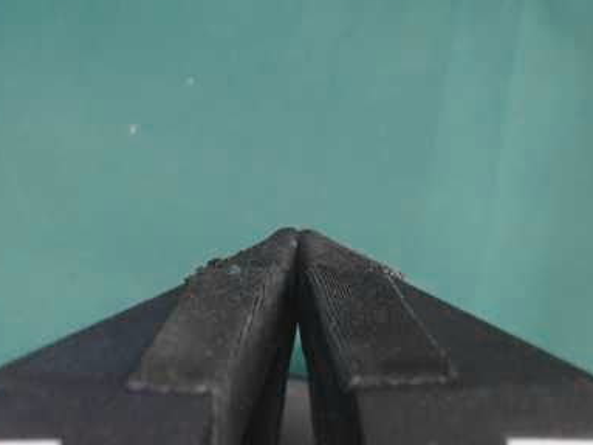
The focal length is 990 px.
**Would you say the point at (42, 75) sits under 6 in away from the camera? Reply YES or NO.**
NO

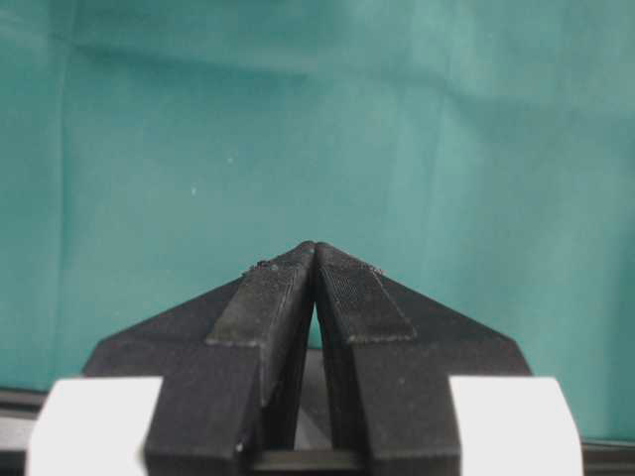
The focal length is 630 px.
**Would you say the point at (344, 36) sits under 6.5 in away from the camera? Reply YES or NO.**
NO

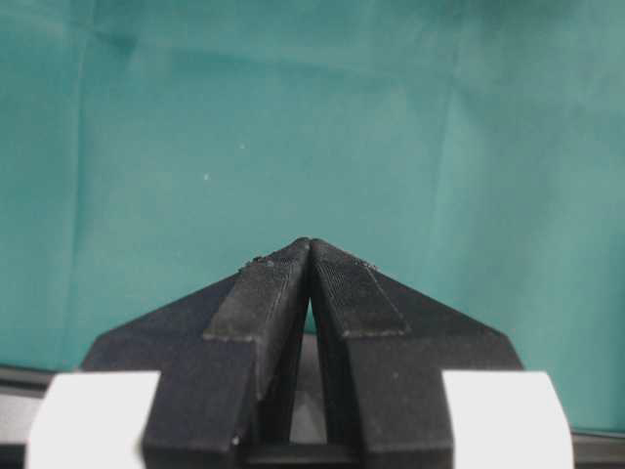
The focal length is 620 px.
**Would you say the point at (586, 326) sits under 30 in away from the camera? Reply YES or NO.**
YES

